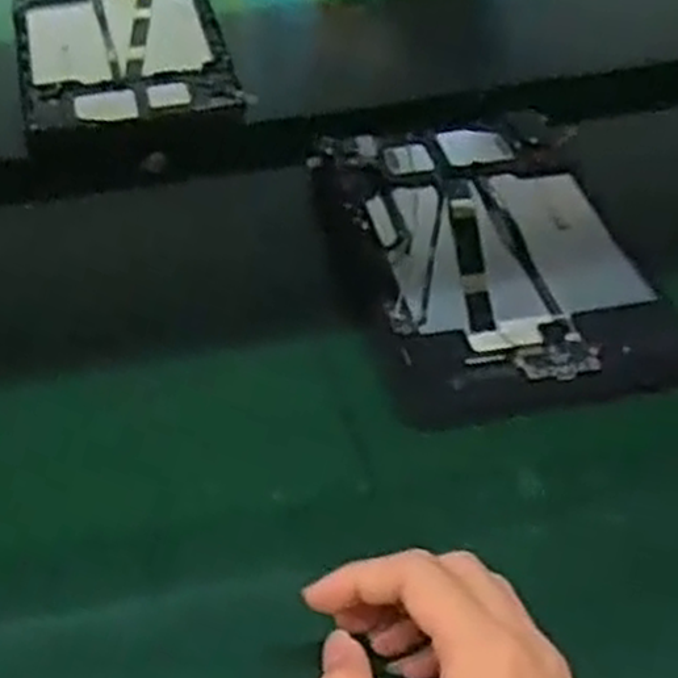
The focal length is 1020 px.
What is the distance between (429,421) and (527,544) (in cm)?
9.4

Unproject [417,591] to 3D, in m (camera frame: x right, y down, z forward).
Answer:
(0.028, 0.091, 0.364)

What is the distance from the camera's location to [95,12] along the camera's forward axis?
2.724 ft

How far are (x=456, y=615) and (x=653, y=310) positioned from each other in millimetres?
272

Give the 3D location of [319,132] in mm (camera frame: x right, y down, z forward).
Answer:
(-14, -134, 691)

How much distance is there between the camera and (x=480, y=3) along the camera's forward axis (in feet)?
4.032

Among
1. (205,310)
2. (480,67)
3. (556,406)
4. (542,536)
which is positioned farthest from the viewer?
(480,67)

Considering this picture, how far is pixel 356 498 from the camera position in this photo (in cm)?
50.4

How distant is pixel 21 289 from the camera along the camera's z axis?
68.5 cm

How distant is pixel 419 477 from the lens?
0.508m

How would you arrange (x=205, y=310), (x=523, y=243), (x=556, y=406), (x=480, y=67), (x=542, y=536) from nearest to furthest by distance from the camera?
(x=542, y=536)
(x=556, y=406)
(x=523, y=243)
(x=205, y=310)
(x=480, y=67)

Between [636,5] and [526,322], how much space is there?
2.646 feet

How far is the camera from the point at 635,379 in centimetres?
53.6

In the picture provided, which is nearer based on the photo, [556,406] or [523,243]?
[556,406]

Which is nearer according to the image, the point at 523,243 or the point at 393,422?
the point at 393,422

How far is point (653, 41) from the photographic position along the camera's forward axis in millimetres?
1261

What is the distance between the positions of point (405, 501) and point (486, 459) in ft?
0.156

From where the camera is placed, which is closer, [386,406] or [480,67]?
[386,406]

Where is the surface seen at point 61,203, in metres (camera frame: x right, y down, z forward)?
(-0.189, -0.093, 0.695)

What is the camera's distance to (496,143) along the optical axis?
0.685m

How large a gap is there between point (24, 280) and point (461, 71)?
0.730 m

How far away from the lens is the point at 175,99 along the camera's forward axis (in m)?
0.740

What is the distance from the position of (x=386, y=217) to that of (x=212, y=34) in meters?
0.267
